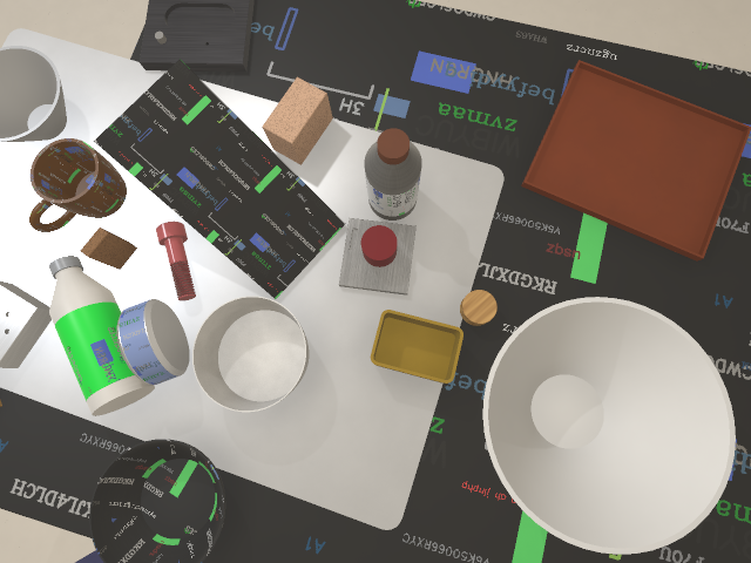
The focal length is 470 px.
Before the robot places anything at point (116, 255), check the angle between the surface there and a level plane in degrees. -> About 90 degrees
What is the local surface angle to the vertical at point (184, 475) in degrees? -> About 90 degrees
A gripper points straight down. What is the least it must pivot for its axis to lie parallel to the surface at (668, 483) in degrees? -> About 34 degrees
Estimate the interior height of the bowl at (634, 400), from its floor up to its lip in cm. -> About 9.6 centimeters
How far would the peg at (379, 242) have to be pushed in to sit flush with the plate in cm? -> About 3.2 centimeters
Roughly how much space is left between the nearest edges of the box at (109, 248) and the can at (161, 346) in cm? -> About 6.7 centimeters
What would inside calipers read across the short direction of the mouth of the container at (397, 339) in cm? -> About 5.2 centimeters
